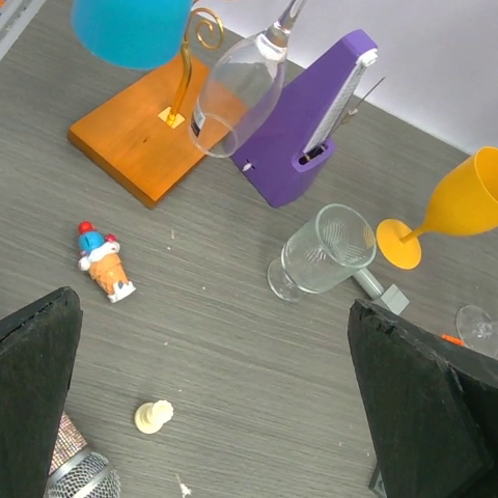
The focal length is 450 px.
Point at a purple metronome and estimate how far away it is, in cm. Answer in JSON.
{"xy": [282, 156], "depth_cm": 50.9}
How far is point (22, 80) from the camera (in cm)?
49.5
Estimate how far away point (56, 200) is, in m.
0.451
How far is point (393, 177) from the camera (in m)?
0.668
